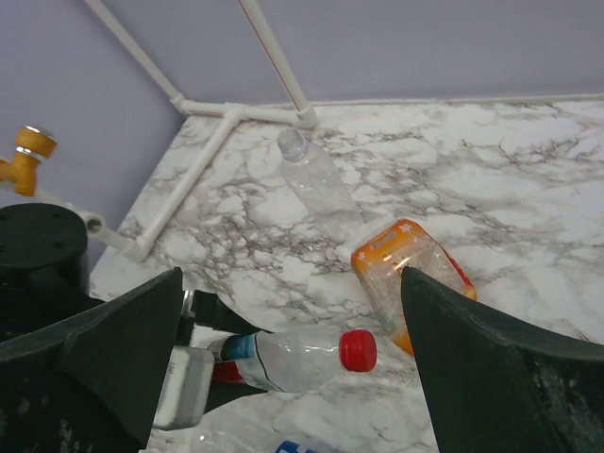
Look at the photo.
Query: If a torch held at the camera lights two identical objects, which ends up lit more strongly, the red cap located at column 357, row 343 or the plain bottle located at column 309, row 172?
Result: the red cap
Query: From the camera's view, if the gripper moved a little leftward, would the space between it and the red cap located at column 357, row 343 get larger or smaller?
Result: larger
